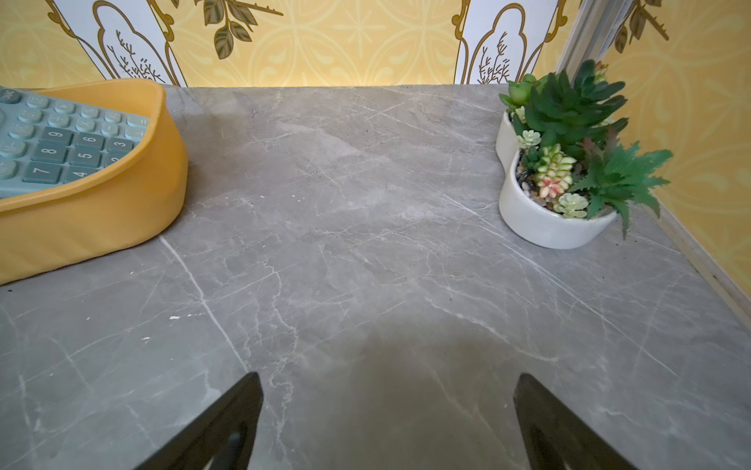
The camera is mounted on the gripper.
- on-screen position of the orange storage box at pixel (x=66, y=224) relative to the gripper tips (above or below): Above.
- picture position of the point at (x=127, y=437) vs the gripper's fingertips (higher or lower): Lower.
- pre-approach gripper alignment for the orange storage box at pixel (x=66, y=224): Left 0.209 meters / up 0.017 meters.
